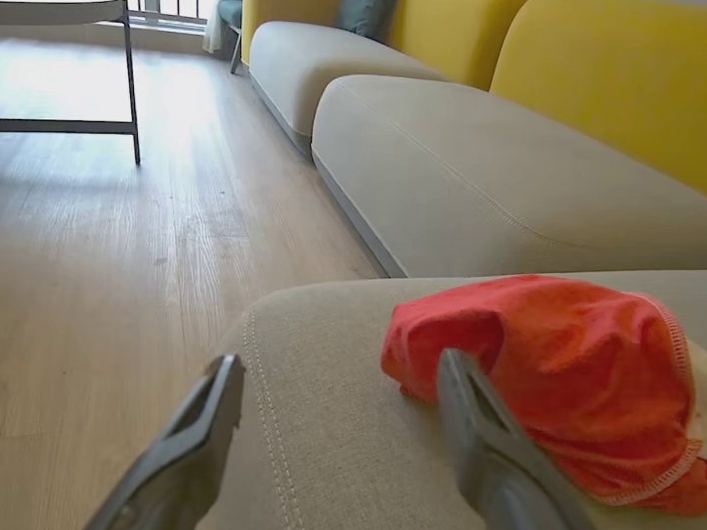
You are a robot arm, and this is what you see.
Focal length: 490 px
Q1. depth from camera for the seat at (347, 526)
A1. It's roughly 254 millimetres from the lens.

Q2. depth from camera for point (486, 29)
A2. It's roughly 1730 millimetres from the lens.

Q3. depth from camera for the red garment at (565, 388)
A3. It's roughly 255 millimetres from the lens.

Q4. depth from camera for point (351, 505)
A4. It's roughly 263 millimetres from the lens.

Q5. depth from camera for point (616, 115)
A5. It's roughly 1189 millimetres from the lens.

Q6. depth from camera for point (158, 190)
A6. It's roughly 1401 millimetres from the lens.

